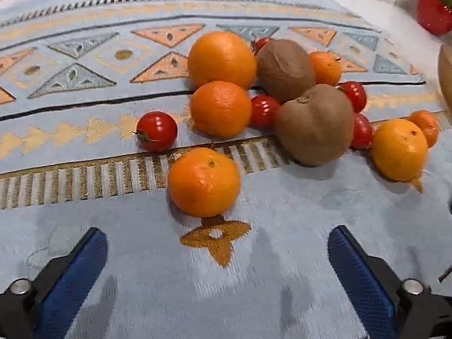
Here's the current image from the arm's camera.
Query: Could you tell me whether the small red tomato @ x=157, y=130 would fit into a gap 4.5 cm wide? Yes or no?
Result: yes
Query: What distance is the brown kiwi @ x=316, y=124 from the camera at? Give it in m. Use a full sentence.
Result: Measured from the camera, the brown kiwi @ x=316, y=124 is 0.174 m away.
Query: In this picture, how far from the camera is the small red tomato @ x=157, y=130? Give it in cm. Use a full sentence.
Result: From the lens, the small red tomato @ x=157, y=130 is about 18.0 cm away.
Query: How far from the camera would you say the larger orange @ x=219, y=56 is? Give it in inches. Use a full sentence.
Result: Seen from the camera, the larger orange @ x=219, y=56 lies at a depth of 7.9 in.
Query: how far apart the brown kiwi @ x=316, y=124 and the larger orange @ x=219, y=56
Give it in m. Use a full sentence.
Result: In the real scene, the brown kiwi @ x=316, y=124 and the larger orange @ x=219, y=56 are separated by 0.088 m, point to point.
